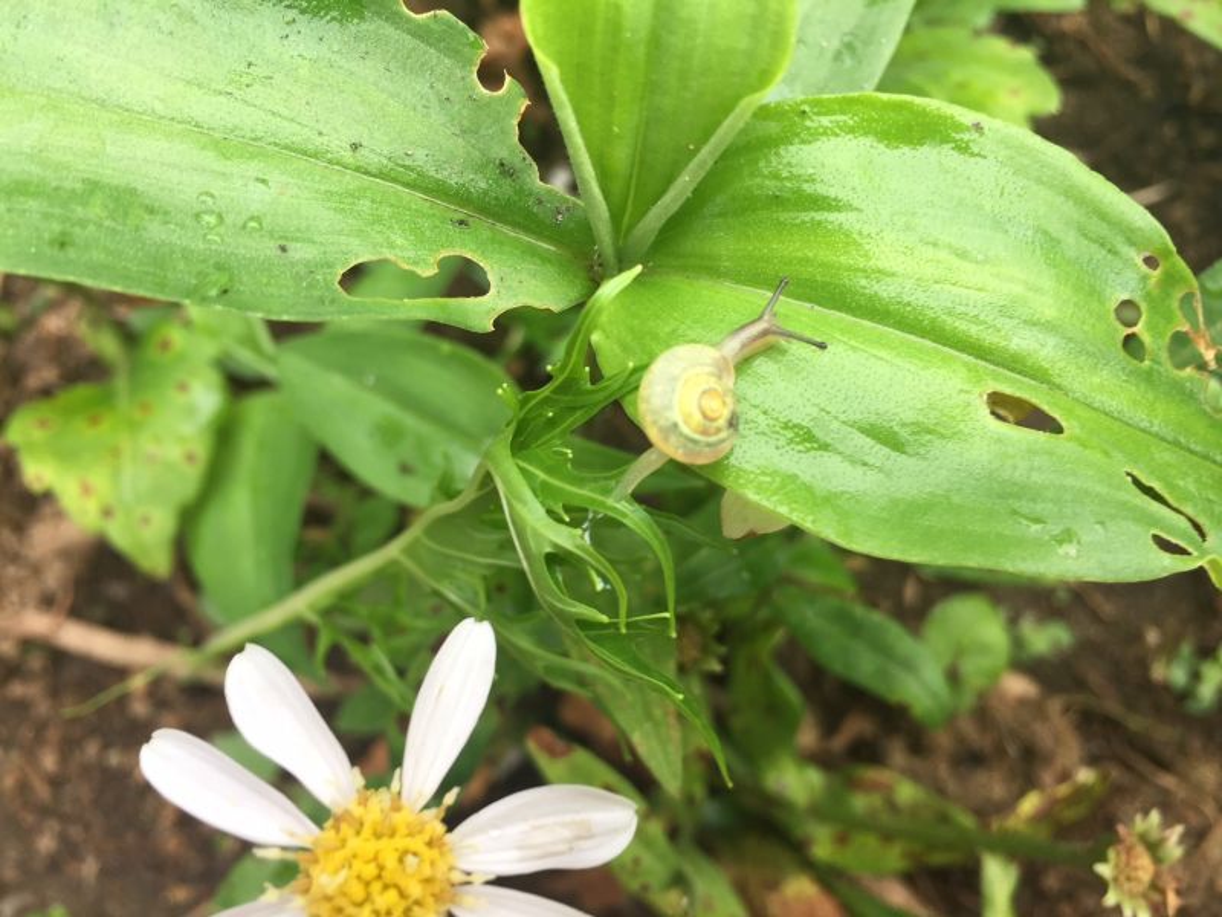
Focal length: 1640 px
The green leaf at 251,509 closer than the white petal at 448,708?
no
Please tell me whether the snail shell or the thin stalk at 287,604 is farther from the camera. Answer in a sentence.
Between the thin stalk at 287,604 and the snail shell, the one that lies farther from the camera is the thin stalk.
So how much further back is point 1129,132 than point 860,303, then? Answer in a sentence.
Point 1129,132 is farther from the camera than point 860,303 by 97 millimetres.
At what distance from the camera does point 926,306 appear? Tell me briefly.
The distance from the camera to point 926,306 is 159 millimetres.
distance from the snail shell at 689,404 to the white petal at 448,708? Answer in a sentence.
The straight-line distance between the snail shell at 689,404 and the white petal at 448,708 is 40 millimetres.
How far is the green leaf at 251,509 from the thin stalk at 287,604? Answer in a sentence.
The segment joining the green leaf at 251,509 and the thin stalk at 287,604 has a length of 29 millimetres.
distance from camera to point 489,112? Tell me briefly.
From the lens, point 489,112 is about 165 millimetres away.
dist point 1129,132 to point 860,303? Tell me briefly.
The estimated distance from point 860,303 to point 1129,132 is 118 millimetres.
